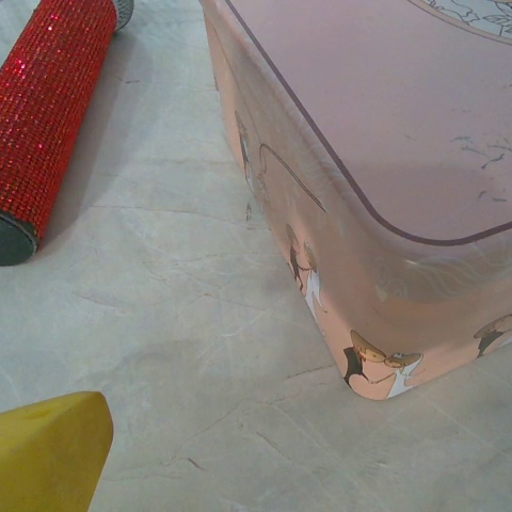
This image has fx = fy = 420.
[request] From the camera's view, is it false that the red glitter tube at pixel [35, 104] is to the right of the gripper?
[a] no [b] yes
[reply] [b]
[request] Moving sideways at a steady speed, the red glitter tube at pixel [35, 104] would exit the picture quickest by heading which way, left or right?
[a] left [b] right
[reply] [a]
